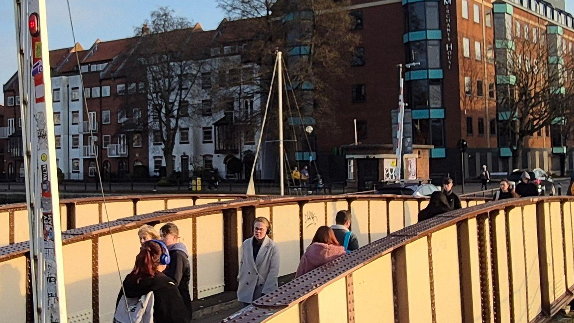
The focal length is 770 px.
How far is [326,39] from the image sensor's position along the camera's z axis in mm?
49259

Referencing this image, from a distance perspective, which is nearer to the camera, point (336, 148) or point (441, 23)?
point (336, 148)

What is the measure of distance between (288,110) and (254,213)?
36069 mm

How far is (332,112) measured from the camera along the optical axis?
177ft

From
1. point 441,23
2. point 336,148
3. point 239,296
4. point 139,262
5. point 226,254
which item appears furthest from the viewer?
point 441,23

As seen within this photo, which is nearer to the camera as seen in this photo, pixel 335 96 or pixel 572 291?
pixel 572 291

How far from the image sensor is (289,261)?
1417 centimetres

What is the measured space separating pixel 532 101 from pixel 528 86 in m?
1.36

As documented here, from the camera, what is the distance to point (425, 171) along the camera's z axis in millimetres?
48093

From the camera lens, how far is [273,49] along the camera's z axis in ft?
156

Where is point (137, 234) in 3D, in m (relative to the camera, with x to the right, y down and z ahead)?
(-2.03, 0.98, 10.22)

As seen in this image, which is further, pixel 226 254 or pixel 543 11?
pixel 543 11

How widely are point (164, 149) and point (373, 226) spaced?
165ft

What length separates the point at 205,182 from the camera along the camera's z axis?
56848mm

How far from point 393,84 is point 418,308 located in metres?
52.5

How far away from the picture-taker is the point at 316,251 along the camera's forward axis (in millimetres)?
7175

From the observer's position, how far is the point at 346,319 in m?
5.99

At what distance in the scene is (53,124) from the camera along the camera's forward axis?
3503 millimetres

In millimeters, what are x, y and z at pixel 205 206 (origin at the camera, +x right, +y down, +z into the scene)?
(-1226, 680, 11466)

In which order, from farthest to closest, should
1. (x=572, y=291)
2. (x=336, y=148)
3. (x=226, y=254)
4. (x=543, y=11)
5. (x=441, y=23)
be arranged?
(x=543, y=11) → (x=441, y=23) → (x=336, y=148) → (x=572, y=291) → (x=226, y=254)

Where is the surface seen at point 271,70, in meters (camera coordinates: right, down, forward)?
(-1.02, -5.55, 47.58)

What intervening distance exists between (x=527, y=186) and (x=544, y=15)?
67023mm

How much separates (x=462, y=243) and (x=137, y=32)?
199 feet
